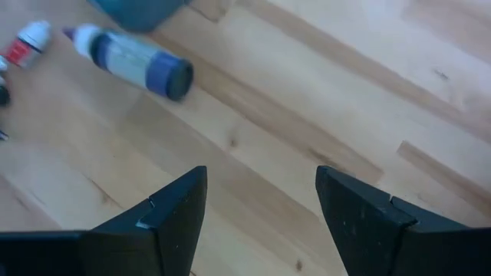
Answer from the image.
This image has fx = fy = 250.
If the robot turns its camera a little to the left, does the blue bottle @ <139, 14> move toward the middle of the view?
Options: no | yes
yes
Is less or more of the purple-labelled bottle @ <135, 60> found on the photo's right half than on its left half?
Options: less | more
less
